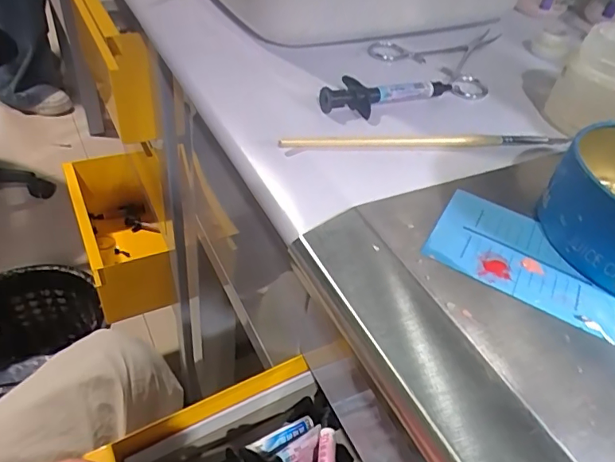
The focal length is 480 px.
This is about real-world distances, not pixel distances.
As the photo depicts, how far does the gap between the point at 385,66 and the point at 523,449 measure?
29.8cm

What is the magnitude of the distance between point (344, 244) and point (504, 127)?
0.187 m

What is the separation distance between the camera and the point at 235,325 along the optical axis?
2.078 feet

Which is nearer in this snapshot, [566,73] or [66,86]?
[566,73]

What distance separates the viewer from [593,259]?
204 millimetres

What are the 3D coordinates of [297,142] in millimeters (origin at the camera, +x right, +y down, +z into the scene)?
(-5, -48, 258)

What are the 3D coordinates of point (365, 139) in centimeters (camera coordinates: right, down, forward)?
(3.2, -5.1, 26.5)

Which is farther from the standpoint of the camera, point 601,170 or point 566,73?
point 566,73

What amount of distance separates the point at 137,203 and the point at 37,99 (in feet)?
3.224

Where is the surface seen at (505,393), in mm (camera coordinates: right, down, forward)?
(68, 56, 164)

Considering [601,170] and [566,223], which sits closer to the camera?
[566,223]

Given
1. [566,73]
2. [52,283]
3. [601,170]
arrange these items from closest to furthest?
[601,170], [566,73], [52,283]

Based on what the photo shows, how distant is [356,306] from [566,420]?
83 mm

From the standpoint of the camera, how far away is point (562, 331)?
18.8 cm

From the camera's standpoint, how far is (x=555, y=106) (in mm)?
323

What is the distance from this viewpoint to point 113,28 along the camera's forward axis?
477 mm

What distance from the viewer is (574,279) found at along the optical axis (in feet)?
0.684

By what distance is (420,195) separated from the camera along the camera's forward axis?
0.242 m

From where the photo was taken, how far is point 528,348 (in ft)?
0.588

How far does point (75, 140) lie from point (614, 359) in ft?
5.403

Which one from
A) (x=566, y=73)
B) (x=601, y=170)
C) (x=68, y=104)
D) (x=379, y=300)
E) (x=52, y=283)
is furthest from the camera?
(x=68, y=104)

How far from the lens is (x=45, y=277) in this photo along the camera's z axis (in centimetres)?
88.8

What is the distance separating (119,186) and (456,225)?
769 millimetres
